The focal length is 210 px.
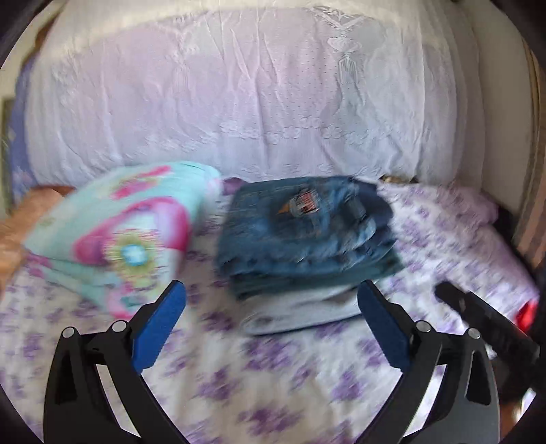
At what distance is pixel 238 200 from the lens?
319 mm

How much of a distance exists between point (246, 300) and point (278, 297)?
0.04m

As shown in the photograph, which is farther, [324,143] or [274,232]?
[324,143]

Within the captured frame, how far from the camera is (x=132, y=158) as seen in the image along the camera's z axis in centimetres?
51.1

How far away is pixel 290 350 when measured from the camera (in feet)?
0.79

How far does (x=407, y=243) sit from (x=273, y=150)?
42.5 cm

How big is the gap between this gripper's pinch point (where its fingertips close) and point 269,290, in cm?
10.8

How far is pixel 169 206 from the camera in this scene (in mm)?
336

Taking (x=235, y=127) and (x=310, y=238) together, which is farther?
(x=235, y=127)

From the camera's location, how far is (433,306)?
285 mm

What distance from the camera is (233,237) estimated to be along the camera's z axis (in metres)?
0.26

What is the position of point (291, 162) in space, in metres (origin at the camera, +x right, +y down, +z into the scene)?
(0.055, -0.166, 0.547)

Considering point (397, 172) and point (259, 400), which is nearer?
point (259, 400)

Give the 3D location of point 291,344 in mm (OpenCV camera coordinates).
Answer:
(27, 162, 247)

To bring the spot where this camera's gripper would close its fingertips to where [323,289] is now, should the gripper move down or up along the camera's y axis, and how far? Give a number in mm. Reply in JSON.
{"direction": "down", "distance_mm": 41}

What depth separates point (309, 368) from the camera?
21.6cm

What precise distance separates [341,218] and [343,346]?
0.582ft

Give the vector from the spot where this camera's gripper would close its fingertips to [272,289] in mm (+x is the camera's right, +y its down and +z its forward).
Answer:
(1, 40, 101)

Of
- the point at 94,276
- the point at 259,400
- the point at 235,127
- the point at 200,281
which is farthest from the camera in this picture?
the point at 235,127

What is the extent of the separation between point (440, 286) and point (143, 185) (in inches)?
26.91

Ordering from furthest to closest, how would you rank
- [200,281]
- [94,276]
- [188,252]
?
[188,252] > [200,281] > [94,276]

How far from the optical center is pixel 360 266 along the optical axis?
241 mm

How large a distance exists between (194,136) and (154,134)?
12.1 cm

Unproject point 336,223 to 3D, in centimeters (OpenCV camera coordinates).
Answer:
(8.1, 0.0, 25.3)

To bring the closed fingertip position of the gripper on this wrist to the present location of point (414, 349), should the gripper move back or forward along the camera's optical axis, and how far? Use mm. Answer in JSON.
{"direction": "back", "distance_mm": 77}

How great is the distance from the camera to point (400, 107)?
16.90 inches

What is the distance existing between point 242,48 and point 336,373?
0.69 metres
